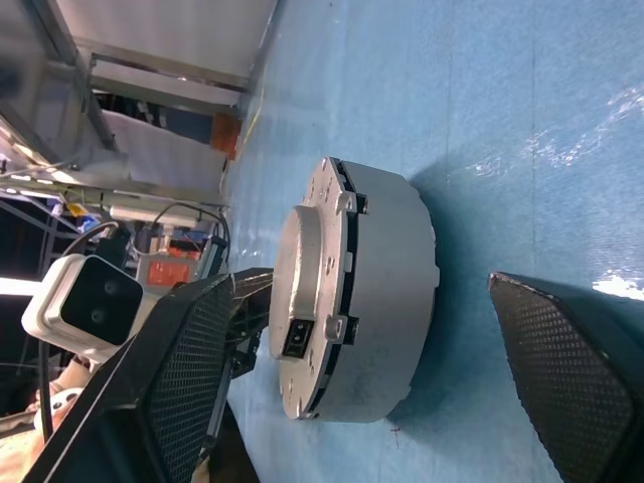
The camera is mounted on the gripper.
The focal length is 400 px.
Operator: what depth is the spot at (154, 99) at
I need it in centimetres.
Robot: 94.4 centimetres.
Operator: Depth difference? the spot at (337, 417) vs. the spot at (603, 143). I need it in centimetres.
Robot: 3.7 centimetres.
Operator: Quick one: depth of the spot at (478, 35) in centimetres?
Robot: 13.8 centimetres.
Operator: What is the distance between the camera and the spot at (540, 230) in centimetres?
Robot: 10.2 centimetres.
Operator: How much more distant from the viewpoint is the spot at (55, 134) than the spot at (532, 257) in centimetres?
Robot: 71.5 centimetres.
